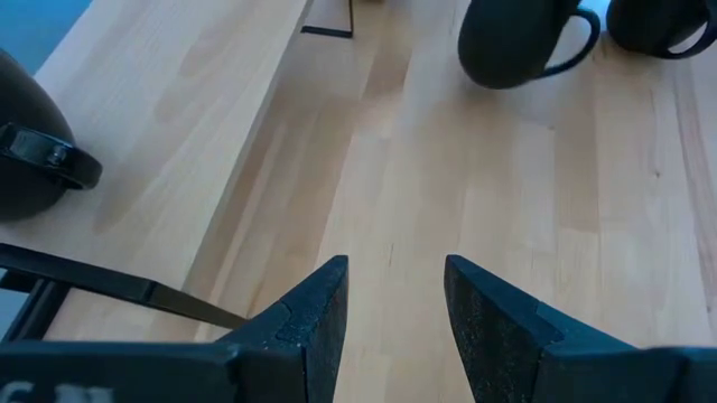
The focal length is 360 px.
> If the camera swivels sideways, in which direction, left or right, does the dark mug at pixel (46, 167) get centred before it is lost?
Left.
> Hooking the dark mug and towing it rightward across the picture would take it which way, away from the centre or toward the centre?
Toward the centre.
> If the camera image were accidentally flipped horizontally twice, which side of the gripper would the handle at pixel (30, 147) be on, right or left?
Left.
